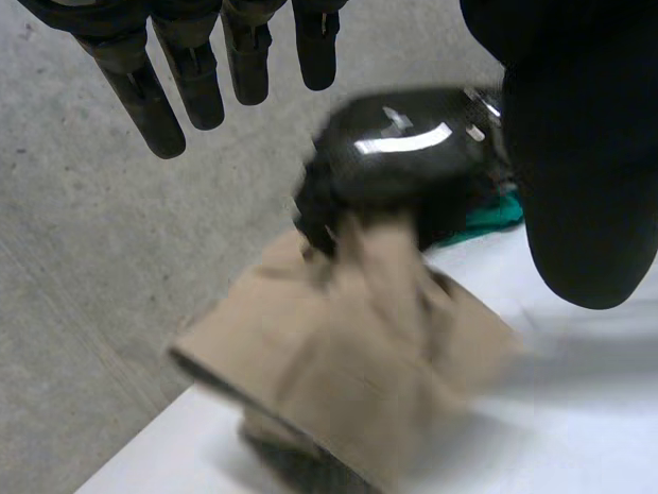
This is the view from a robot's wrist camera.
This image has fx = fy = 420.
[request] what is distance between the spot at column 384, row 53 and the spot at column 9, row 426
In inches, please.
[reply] ~43.3 inches.
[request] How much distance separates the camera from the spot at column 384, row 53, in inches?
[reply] ~43.7 inches.
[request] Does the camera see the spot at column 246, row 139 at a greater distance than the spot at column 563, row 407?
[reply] Yes.
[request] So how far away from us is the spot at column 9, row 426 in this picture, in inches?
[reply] ~21.0 inches.
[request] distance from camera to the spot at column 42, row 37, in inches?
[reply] ~23.9 inches.
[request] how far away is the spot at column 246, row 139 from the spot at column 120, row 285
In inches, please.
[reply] ~14.0 inches.
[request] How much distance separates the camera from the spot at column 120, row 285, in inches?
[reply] ~25.1 inches.
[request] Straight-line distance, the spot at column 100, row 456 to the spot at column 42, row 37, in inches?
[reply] ~24.1 inches.
